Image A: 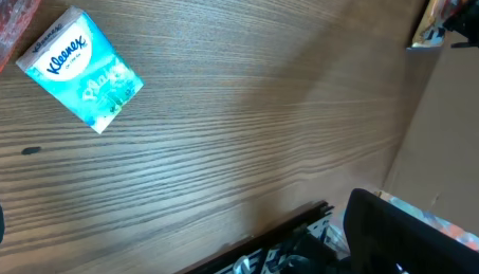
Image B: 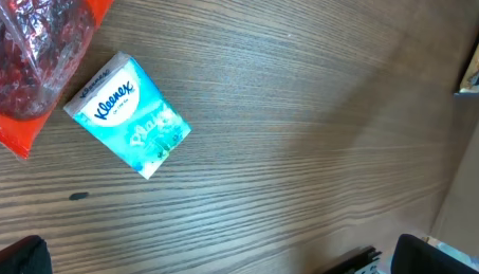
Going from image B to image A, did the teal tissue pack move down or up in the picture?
up

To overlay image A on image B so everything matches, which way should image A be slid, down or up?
down

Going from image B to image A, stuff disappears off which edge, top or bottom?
top

